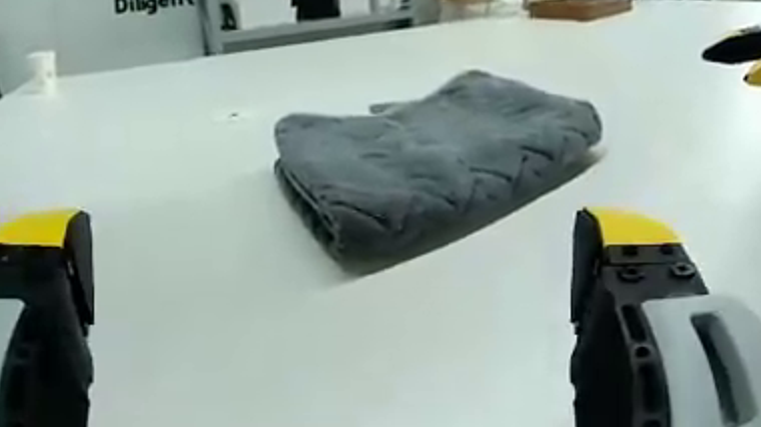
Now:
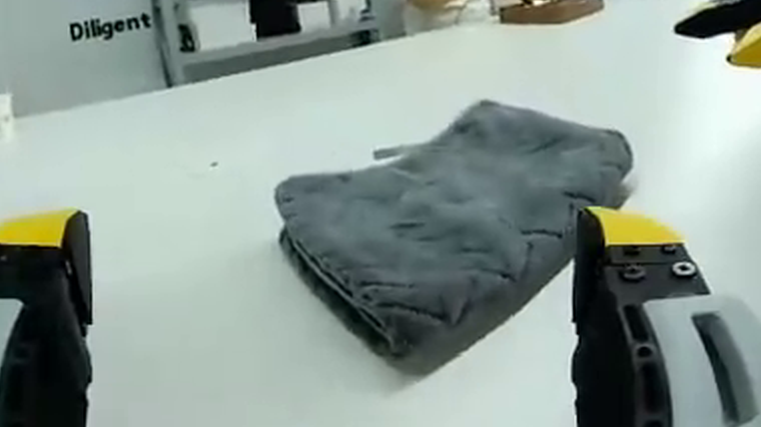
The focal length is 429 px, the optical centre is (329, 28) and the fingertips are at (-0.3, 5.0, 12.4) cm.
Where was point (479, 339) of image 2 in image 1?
[420, 254]
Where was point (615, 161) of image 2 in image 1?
[581, 129]
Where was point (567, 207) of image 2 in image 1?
[521, 158]
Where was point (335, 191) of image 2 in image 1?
[326, 128]
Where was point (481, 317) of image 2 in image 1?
[426, 233]
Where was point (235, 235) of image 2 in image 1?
[239, 164]
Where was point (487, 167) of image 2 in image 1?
[462, 121]
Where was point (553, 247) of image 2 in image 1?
[501, 188]
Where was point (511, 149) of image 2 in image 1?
[489, 110]
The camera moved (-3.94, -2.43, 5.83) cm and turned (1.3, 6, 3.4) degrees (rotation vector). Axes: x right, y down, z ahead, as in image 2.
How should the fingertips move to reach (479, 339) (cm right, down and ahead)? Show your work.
Same point in image 1: (420, 254)
Lens distortion: too large to triangulate
Depth ≈ 16.9 cm
Right of the camera ≈ 7.8 cm
Down from the camera ≈ 16.2 cm
Offset = (right, down, depth) - fingertips = (7.8, 16.2, 16.9) - (-0.3, 5.0, 12.4) = (8.1, 11.2, 4.5) cm
Would closing now pinch that exact spot? no
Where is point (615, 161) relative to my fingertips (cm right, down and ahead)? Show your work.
Same point in image 1: (581, 129)
Lens distortion: too large to triangulate
Depth ≈ 26.0 cm
Right of the camera ≈ 21.7 cm
Down from the camera ≈ 10.1 cm
Offset = (right, down, depth) - fingertips = (21.7, 10.1, 26.0) - (-0.3, 5.0, 12.4) = (22.0, 5.1, 13.6) cm
Would closing now pinch that exact spot? no
